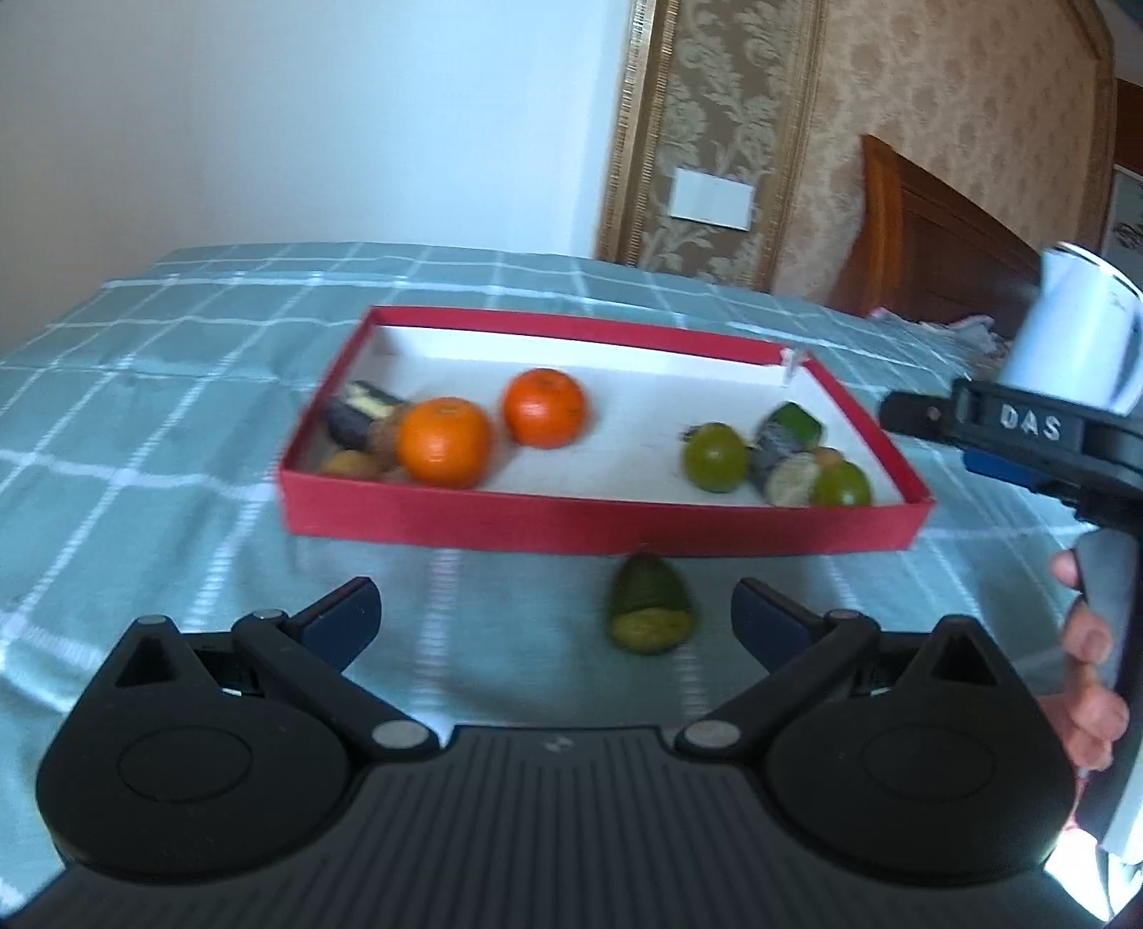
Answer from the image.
Prompt: If the photo were a map with north at the top, would the green round fruit located at <716, 449> be south of the stray green fruit located at <649, 604>? Answer in JSON.
Response: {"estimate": "no"}

Prompt: If the robot must leave behind whichever item appears nearer the bottom of the photo, which of the stray green fruit located at <649, 604> or the green round fruit located at <716, 449> does it take? Answer in JSON.
Response: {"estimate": "the green round fruit"}

